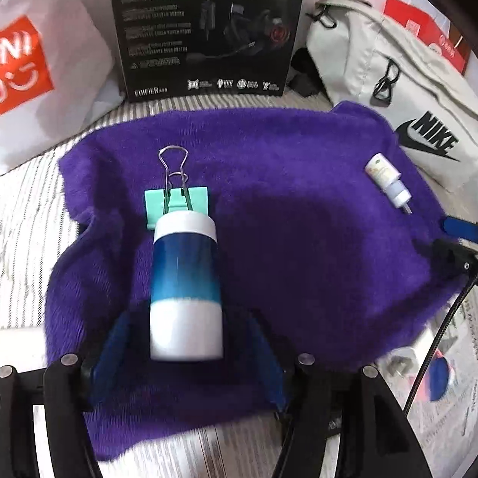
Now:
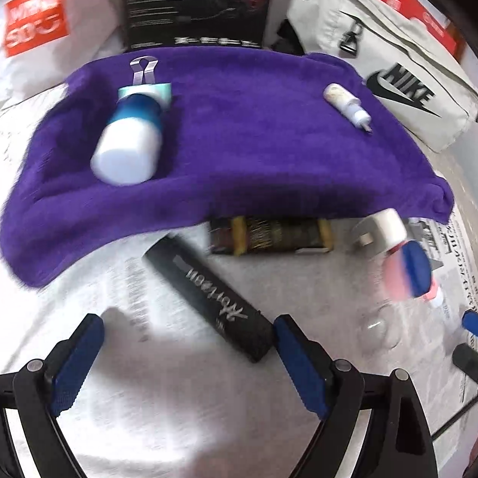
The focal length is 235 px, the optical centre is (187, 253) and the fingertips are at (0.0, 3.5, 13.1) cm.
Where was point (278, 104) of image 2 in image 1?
[327, 193]
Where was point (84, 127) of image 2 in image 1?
[113, 272]
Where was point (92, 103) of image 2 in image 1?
[112, 233]
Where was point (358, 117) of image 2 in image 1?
[400, 199]
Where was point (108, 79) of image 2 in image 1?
[120, 167]
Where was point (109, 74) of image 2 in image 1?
[119, 156]
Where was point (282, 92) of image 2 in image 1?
[325, 168]
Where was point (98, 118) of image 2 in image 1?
[124, 246]
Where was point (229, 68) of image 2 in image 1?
[264, 136]
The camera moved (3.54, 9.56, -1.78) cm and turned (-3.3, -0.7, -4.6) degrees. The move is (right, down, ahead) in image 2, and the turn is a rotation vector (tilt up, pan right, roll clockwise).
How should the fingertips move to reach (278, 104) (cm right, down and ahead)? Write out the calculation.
Match in image 1: (327, 193)
Lens distortion: too large to triangulate
Estimated depth ≈ 18.2 cm
Right of the camera ≈ 8.8 cm
Down from the camera ≈ -14.5 cm
From the fingertips = (right, down, depth) − fingertips = (8.8, -14.5, 18.2) − (0.0, 3.5, 13.1) = (8.8, -18.0, 5.1) cm
Between the fingers? no
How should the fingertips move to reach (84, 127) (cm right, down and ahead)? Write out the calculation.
Match in image 1: (113, 272)
Lens distortion: too large to triangulate
Estimated depth ≈ 14.4 cm
Right of the camera ≈ -7.7 cm
Down from the camera ≈ -9.4 cm
From the fingertips = (right, down, depth) − fingertips = (-7.7, -9.4, 14.4) − (0.0, 3.5, 13.1) = (-7.7, -12.9, 1.3) cm
Between the fingers? no
